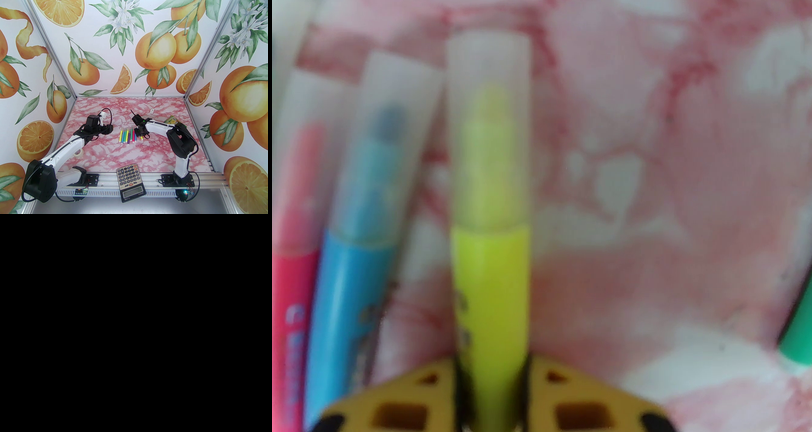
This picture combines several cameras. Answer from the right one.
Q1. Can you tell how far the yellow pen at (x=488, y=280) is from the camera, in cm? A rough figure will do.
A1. 7 cm.

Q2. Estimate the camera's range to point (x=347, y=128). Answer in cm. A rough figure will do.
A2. 7 cm.

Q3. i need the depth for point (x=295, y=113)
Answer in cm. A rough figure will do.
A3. 7 cm.

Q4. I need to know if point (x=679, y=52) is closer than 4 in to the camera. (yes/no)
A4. Yes.

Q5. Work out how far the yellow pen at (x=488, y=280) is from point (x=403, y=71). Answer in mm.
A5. 44 mm.

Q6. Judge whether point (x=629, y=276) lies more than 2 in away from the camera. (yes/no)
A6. Yes.

